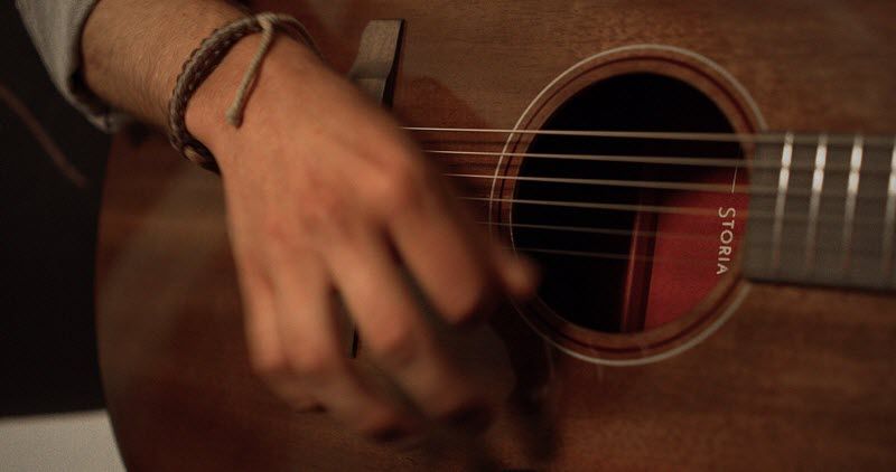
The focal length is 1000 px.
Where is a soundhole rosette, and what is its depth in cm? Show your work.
Location: (628, 205)
Edge pixels: (613, 364), (646, 46)
Apparent size = √((646 − 613)² + (364 − 46)²) = 320 px
True size ≈ 14.1 cm
Distance from the camera = focal length × true size ÷ apparent size = 1000 × 14.1 ÷ 320 = 44.1 cm
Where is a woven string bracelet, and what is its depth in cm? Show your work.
Location: (211, 63)
Edge pixels: (171, 144), (273, 13)
Apparent size = √((273 − 171)² + (144 − 13)²) = 166 px
True size ≈ 6.6 cm
Distance from the camera = focal length × true size ÷ apparent size = 1000 × 6.6 ÷ 166 = 39.8 cm
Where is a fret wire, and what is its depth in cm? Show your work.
Location: (815, 203)
Edge pixels: (808, 272), (823, 134)
Apparent size = √((823 − 808)² + (272 − 134)²) = 139 px
True size ≈ 4.6 cm
Distance from the camera = focal length × true size ÷ apparent size = 1000 × 4.6 ÷ 139 = 33.1 cm
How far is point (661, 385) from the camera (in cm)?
35.6
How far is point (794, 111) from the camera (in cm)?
34.4
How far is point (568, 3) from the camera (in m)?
0.395
